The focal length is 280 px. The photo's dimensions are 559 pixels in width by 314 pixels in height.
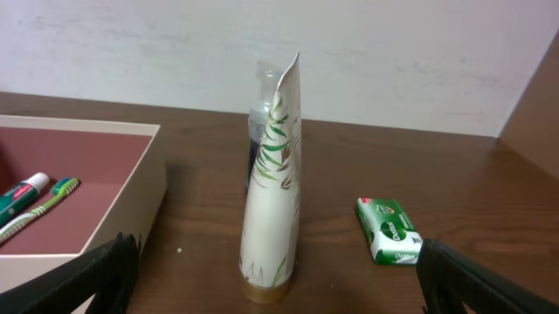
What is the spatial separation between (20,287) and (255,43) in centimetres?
53.7

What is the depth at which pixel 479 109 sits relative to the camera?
0.621m

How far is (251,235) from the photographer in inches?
8.70

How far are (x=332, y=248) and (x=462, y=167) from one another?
0.352 meters

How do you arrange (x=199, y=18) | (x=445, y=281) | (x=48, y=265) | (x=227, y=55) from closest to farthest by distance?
(x=445, y=281), (x=48, y=265), (x=199, y=18), (x=227, y=55)

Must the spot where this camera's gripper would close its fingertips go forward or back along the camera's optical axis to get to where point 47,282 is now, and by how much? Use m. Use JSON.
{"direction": "back", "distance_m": 0.033}

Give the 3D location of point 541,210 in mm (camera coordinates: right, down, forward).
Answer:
(406, 84, 430)

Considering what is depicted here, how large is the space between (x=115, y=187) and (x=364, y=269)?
1.054 ft

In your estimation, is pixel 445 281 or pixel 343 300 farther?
pixel 343 300

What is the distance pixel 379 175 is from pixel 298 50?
28.1 centimetres

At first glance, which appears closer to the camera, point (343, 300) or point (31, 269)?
point (31, 269)

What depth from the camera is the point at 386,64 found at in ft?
1.853

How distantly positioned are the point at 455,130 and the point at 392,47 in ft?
0.854

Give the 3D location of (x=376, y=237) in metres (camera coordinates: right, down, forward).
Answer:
(0.109, 0.090, 0.309)

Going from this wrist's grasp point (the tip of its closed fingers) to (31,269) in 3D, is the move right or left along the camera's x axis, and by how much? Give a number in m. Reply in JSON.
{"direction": "left", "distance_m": 0.147}

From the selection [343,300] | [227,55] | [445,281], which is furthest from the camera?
[227,55]

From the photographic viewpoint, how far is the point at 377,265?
0.309 m

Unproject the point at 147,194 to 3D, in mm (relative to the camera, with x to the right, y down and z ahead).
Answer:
(-135, 41, 293)

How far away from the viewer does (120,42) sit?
531 mm

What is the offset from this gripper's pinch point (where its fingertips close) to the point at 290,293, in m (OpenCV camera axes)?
(0.013, 0.097, 0.175)

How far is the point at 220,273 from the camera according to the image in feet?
0.920

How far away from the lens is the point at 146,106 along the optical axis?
597 mm

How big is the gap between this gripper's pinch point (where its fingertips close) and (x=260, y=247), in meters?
0.132

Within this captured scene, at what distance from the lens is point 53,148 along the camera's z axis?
1.110 feet

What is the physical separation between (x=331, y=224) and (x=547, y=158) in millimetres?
499

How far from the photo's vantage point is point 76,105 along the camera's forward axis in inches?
22.19

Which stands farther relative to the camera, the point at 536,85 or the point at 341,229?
the point at 536,85
